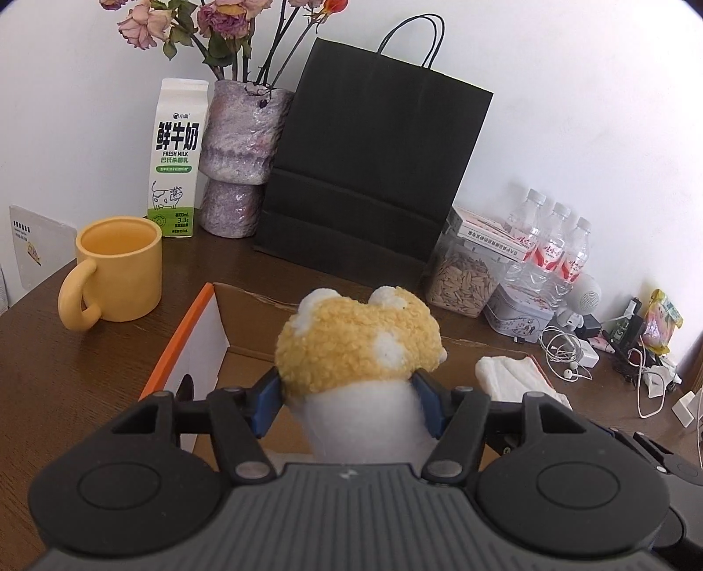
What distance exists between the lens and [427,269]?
0.518 m

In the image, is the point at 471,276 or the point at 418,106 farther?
the point at 471,276

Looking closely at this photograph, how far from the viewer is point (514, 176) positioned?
1.633 ft

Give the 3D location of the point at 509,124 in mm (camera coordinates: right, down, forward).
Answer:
(270, -286, 456)

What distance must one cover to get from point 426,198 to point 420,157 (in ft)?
0.190

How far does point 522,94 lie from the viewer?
0.425 m

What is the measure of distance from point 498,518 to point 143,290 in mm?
329

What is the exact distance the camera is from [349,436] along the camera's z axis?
0.111 meters

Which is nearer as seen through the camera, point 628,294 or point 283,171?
point 283,171

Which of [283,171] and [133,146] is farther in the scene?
[133,146]

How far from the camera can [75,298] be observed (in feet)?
0.665

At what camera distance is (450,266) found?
1.531ft

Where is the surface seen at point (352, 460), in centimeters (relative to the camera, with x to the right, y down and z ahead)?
(0.1, 6.1, 10.8)

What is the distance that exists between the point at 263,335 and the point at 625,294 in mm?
784

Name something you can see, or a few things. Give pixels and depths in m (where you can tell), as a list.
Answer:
- open cardboard box [246, 333]: 0.284 m
- table [65, 378]
- yellow plush toy [356, 338]: 0.124 m

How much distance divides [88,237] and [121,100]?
45.6 cm

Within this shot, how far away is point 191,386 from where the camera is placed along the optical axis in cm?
20.6

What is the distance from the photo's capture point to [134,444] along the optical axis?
2.29 inches
